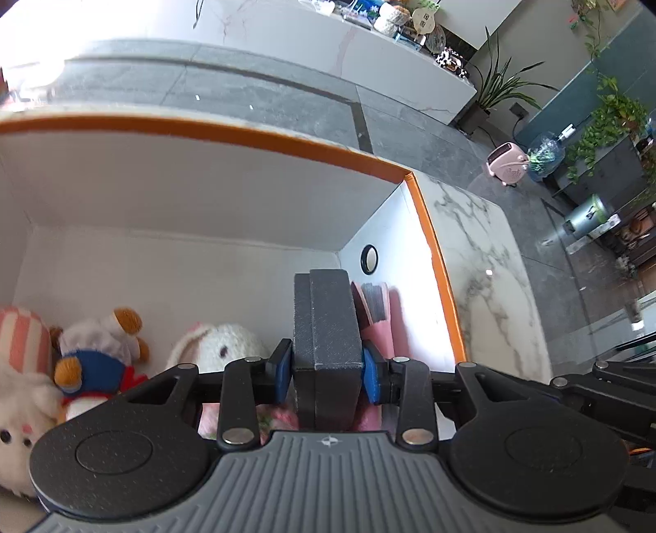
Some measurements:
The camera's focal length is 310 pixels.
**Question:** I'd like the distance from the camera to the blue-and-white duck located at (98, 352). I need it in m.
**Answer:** 0.126 m, roughly.

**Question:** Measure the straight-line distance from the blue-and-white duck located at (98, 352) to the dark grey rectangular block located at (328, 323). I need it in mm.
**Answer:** 126 mm

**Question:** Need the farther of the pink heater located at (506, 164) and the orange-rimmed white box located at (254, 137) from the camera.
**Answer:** It's the pink heater.

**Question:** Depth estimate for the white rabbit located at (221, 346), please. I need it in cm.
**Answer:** I'd say 16.7 cm.

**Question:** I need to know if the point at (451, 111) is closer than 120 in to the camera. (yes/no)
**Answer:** yes

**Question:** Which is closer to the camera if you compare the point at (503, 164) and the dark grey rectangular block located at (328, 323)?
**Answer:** The nearer one is the dark grey rectangular block located at (328, 323).

